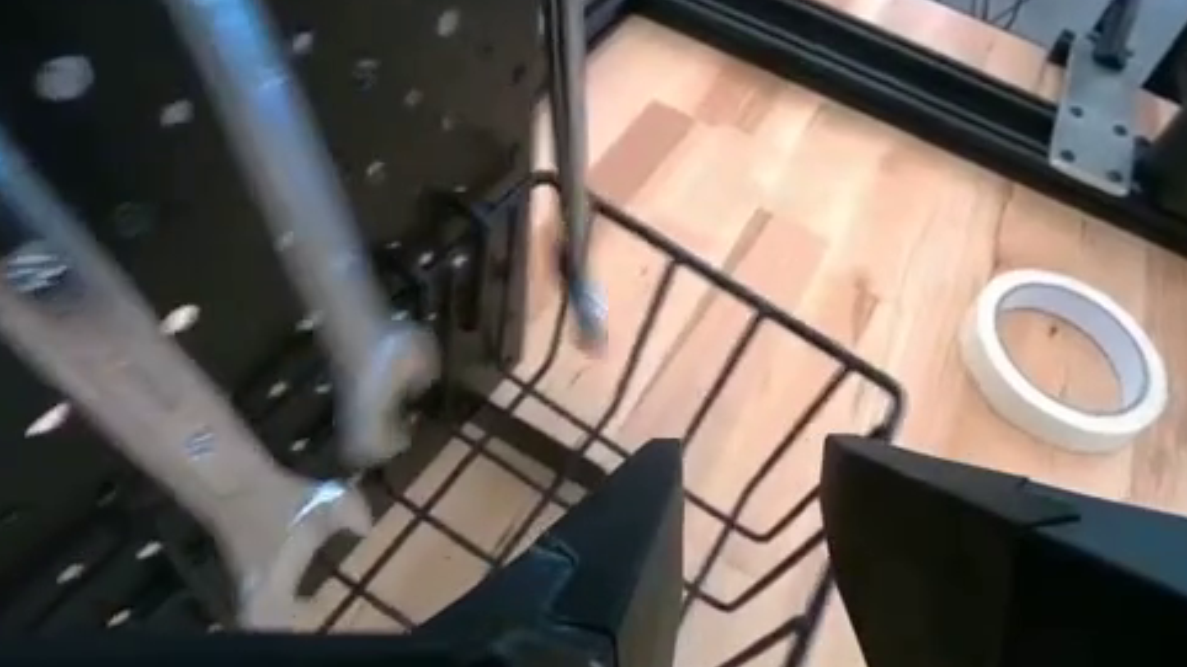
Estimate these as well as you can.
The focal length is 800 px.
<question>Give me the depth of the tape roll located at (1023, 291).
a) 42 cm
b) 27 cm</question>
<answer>a</answer>
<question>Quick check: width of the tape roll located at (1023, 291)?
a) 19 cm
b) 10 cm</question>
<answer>b</answer>
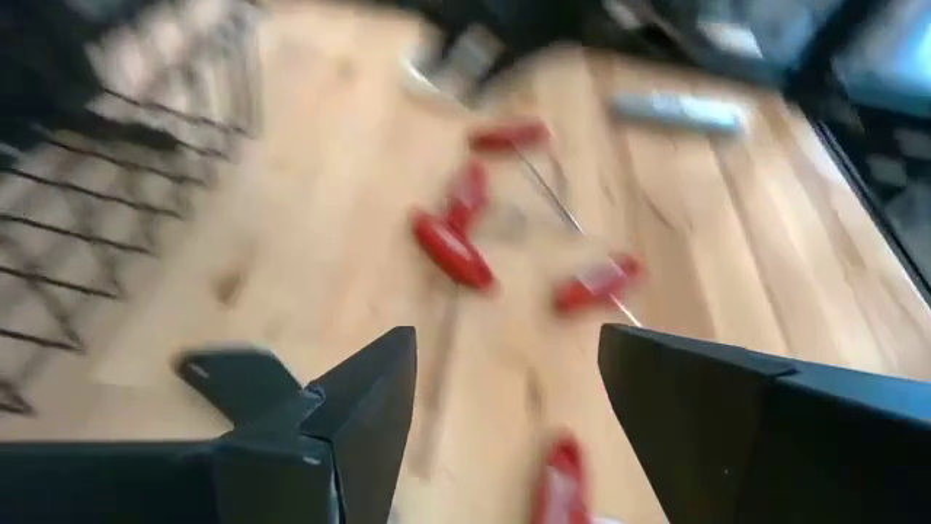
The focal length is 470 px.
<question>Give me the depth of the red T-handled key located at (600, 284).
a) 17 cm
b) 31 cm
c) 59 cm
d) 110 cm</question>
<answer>b</answer>
